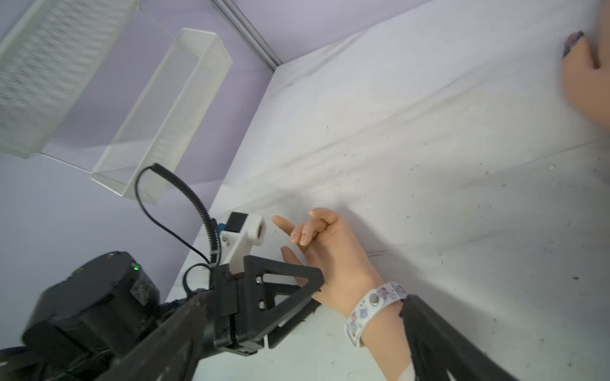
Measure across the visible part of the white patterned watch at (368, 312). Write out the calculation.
Actual size ≈ 6.4 cm
Endpoints: (347, 336), (397, 283)
Size in pixels = √((397 - 347)² + (336 - 283)²) = 73 px
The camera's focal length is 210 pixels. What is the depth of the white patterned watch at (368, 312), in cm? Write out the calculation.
Distance from the camera = focal length × actual size / size in pixels = 210 × 6.4 / 73 = 18.4 cm
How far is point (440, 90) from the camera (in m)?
0.28
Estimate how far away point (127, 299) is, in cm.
16.8
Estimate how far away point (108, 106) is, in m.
0.43
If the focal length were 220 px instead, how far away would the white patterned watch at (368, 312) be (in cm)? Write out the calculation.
Distance from the camera = focal length × actual size / size in pixels = 220 × 6.4 / 73 = 19.3 cm
